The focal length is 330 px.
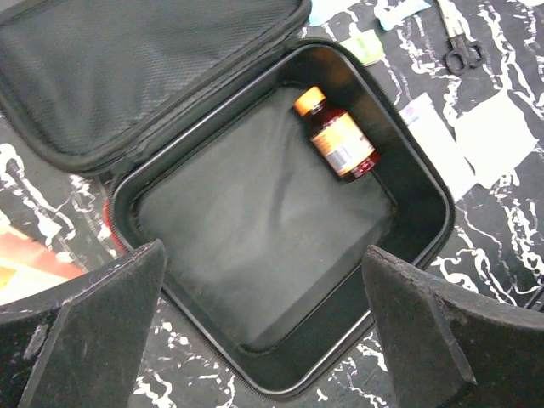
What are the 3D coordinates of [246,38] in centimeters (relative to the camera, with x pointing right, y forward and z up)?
(-1.5, 26.2, 13.2)

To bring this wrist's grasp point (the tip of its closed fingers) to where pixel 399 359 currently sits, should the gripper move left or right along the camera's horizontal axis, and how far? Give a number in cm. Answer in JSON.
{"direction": "right", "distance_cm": 4.5}

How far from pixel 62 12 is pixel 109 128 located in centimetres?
11.8

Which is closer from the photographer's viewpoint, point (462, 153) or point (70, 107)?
point (70, 107)

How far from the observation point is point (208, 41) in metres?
0.262

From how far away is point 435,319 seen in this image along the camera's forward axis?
8.3cm

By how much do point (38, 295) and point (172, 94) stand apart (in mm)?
191

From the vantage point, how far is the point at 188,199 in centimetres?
33.0

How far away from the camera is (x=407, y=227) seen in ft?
1.186

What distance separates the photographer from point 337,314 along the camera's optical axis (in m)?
0.318

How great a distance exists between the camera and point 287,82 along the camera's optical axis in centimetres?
35.9

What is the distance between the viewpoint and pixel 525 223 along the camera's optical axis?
443 mm

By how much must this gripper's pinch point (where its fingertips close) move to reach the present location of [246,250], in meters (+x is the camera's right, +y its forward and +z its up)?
(-0.017, 0.193, -0.026)

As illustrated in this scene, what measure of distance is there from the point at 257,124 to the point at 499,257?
357 millimetres

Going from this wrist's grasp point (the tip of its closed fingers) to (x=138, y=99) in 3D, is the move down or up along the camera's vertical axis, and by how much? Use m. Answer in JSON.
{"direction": "up", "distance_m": 0.097}

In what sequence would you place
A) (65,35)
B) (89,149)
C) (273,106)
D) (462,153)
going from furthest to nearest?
(462,153) > (273,106) > (65,35) > (89,149)

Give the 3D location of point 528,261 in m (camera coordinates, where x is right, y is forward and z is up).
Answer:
(0.352, 0.441, -0.074)

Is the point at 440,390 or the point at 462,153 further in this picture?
the point at 462,153

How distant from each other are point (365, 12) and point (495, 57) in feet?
0.647

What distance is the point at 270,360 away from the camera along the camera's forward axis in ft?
1.055

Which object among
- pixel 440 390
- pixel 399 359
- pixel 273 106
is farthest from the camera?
pixel 273 106

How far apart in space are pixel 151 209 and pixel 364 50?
0.287 metres

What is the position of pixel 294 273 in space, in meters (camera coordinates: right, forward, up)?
(0.031, 0.354, -0.071)

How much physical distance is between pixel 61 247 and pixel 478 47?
0.546 m

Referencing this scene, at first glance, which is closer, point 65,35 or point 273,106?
point 65,35

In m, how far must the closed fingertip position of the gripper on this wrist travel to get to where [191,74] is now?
0.164

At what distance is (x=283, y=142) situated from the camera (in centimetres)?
35.8
